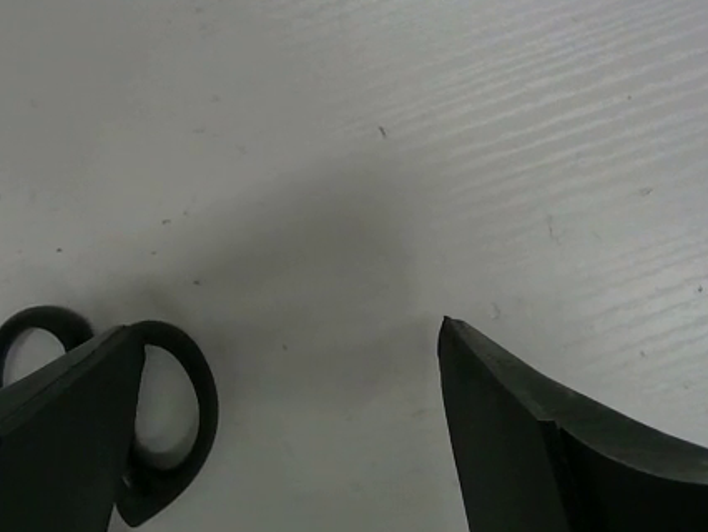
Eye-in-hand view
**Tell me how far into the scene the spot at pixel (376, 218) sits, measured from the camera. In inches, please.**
About 6.4 inches.

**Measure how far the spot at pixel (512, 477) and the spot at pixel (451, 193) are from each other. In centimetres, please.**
About 8.1 centimetres.

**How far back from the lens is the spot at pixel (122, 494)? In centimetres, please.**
About 18.0 centimetres.

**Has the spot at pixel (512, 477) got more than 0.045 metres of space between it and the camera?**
Yes.

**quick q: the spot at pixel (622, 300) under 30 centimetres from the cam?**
Yes.

